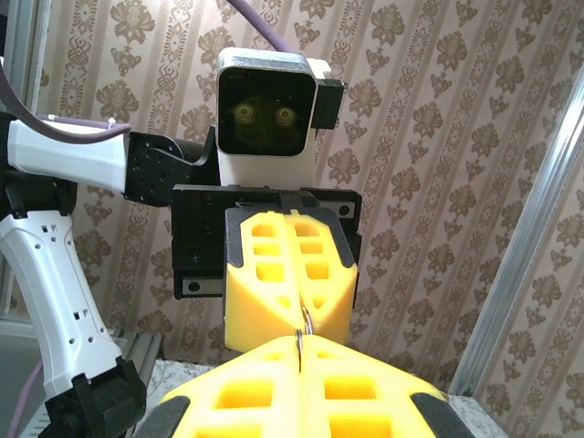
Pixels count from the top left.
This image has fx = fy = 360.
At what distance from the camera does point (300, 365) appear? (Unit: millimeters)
About 75 mm.
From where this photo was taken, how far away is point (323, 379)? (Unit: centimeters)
About 6.9 cm.
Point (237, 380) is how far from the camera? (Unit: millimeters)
About 71 mm.
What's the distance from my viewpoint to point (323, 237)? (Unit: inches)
About 6.0 in.
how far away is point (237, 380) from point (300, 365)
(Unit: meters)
About 0.013 m.
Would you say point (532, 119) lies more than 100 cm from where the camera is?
No.
